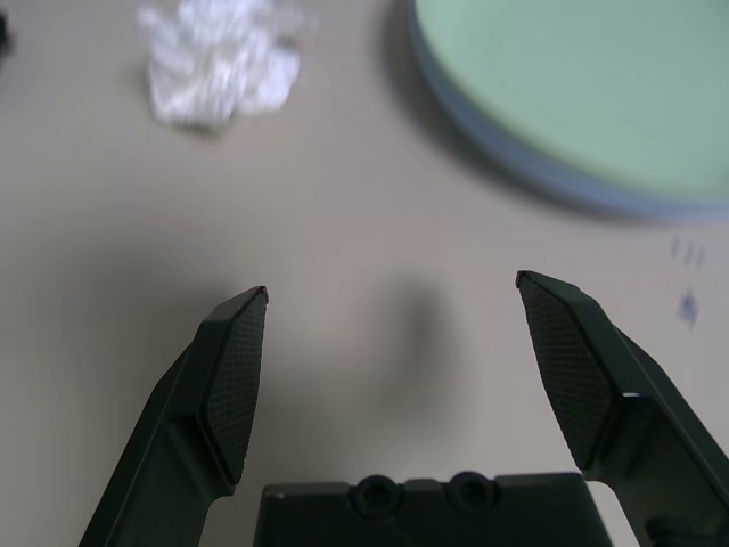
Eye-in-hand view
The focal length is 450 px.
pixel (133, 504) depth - 6cm
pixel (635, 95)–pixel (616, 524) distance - 18cm
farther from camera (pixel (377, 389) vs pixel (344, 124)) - pixel (344, 124)
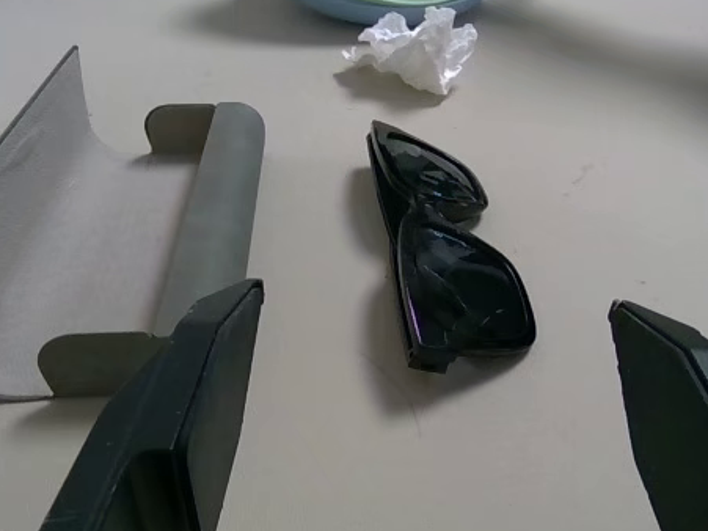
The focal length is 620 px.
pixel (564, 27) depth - 46cm
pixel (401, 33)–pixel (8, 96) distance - 23cm
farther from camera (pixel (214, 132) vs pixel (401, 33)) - pixel (401, 33)
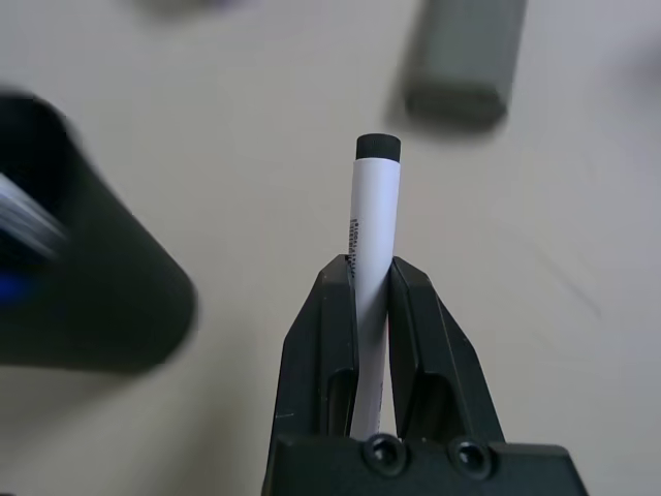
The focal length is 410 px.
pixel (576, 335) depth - 20cm
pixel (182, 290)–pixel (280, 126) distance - 12cm
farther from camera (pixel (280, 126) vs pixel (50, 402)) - pixel (280, 126)
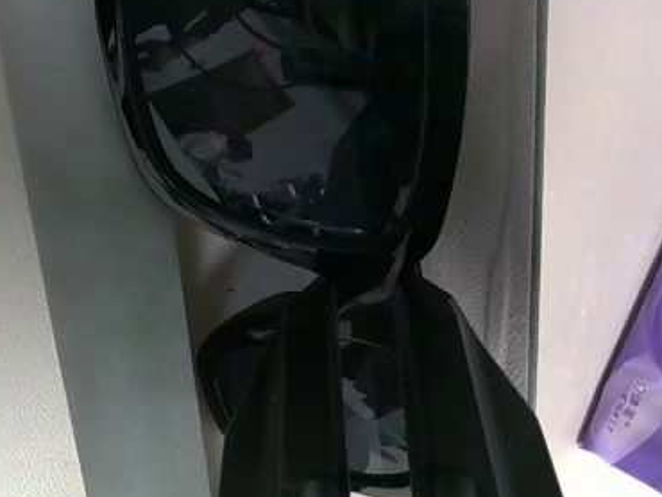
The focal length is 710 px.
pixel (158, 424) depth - 13cm
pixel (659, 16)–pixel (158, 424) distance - 19cm
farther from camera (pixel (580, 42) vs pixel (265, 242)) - pixel (580, 42)
